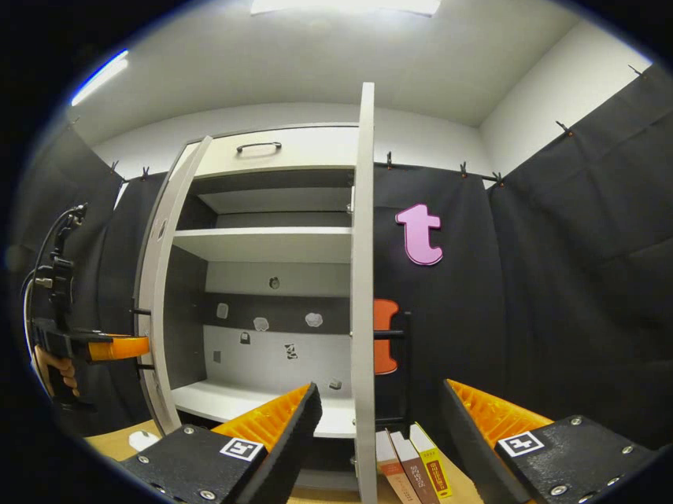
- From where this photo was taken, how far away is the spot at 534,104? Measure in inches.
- The depth is 44.1 inches.
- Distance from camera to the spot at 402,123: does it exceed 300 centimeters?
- No.
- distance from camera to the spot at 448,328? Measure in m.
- It's about 0.936 meters away.
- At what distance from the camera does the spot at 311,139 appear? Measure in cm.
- 59.9 centimeters or so.
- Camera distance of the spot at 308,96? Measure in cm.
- About 187.3 centimeters from the camera.
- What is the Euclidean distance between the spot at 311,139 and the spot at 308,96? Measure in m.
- approx 1.810 meters
